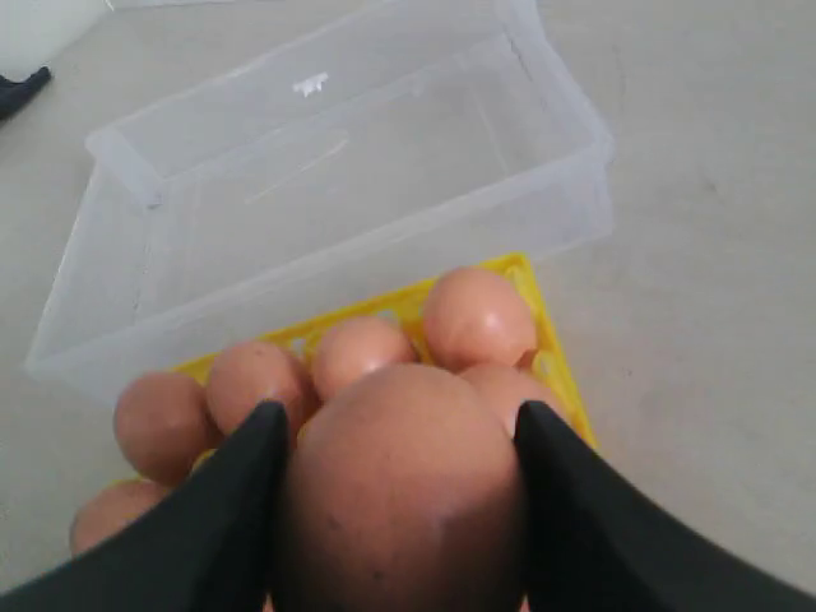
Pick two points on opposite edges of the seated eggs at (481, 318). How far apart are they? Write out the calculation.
Actual span: about 4.0 cm
Edges: (423, 321), (530, 316)
Span in the image = sqrt((530 - 423)^2 + (321 - 316)^2) = 107 px
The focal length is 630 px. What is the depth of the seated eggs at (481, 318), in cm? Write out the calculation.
Depth = focal length * actual span / span in the image = 630 * 4.0 / 107 = 23.6 cm
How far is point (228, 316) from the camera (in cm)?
31.4
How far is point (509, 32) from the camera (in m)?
0.476
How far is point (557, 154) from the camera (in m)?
0.366
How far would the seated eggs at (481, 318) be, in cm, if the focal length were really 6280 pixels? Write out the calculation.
Depth = focal length * actual span / span in the image = 6280 * 4.0 / 107 = 234.8 cm
